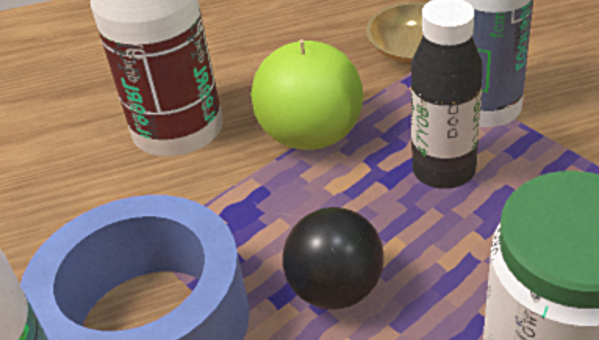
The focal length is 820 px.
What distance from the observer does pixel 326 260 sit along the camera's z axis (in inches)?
17.13

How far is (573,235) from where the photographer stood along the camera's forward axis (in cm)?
32.2

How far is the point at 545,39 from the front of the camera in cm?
64.2

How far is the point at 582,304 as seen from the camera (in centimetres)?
31.0

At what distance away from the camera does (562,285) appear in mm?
307

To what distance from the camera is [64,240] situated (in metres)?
0.468

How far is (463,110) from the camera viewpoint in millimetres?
487

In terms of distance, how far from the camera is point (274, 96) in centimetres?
53.1

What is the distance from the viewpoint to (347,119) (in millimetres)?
541
